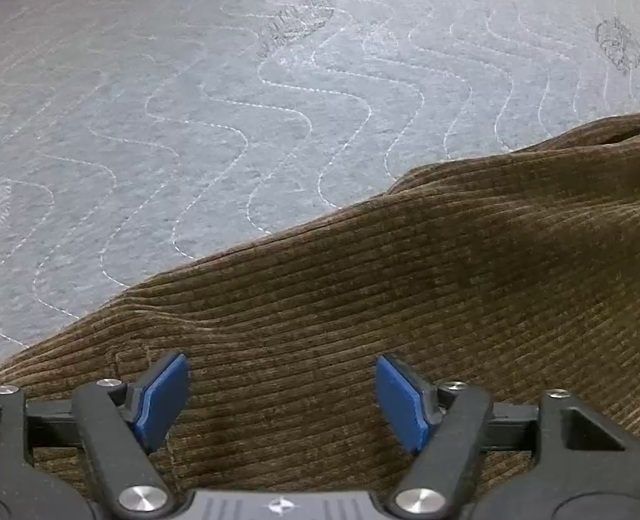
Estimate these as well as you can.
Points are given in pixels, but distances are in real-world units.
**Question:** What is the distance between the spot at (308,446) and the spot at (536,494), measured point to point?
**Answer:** 14.0cm.

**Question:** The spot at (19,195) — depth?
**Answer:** 33.6cm.

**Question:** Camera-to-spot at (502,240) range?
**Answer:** 26.3cm.

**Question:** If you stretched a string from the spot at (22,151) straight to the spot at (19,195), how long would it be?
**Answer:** 6.0cm.

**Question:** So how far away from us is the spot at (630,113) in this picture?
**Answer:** 39.1cm.

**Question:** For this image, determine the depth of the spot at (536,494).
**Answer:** 6.0cm.

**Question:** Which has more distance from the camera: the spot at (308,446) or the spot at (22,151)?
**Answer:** The spot at (22,151).

